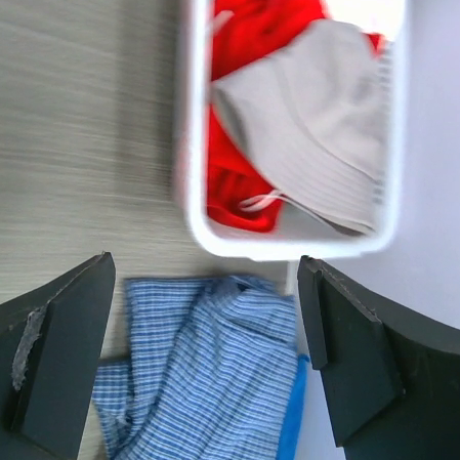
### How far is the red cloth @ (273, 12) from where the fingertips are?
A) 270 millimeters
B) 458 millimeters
A

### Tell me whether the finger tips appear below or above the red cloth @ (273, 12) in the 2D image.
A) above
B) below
B

